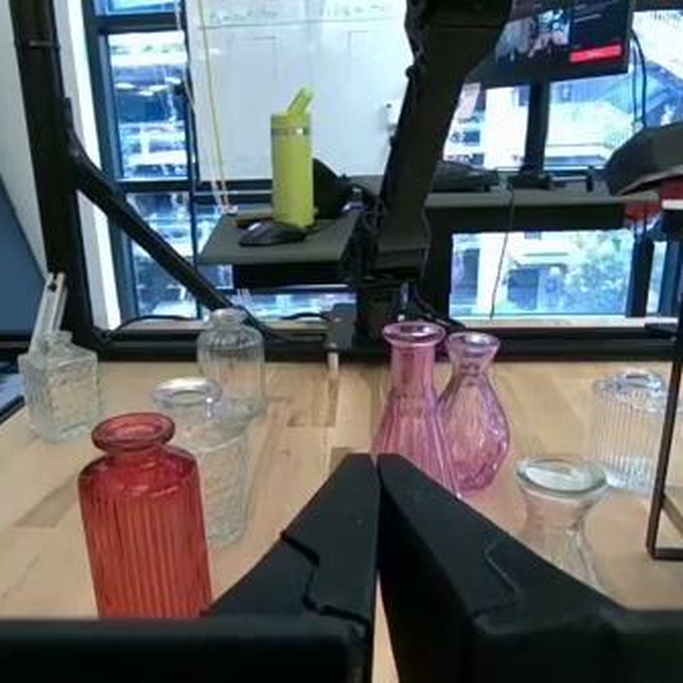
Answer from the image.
(1) If you counted objects on each side of the photo's vertical midline, which side's count, right or left, would include the red vase at [137, 486]? Answer in JSON.
Solution: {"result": "left"}
(2) Of the two upright gridlines in a rule-of-thirds overlay, which one, right or left, is more distant from the red vase at [137, 486]? Answer in JSON.
Solution: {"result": "right"}
(3) If the camera image were accidentally flipped horizontally twice, which side of the gripper would the ribbed pink vase at [409, 436] be on, left or right? Answer in JSON.
Solution: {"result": "right"}
